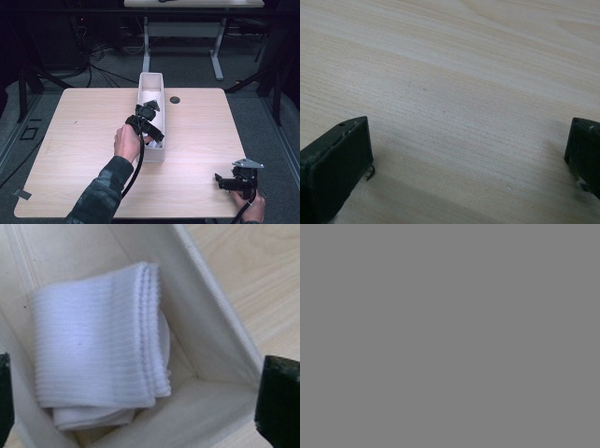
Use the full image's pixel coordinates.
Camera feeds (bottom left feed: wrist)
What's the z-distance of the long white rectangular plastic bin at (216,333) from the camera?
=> It's about 6.1 in away.
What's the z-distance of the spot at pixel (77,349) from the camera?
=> It's about 6.6 in away.
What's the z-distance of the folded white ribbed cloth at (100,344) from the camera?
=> It's about 6.5 in away.
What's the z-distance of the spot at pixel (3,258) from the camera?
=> It's about 8.6 in away.
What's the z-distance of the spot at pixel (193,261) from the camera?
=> It's about 5.4 in away.
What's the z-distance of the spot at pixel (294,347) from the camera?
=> It's about 9.9 in away.
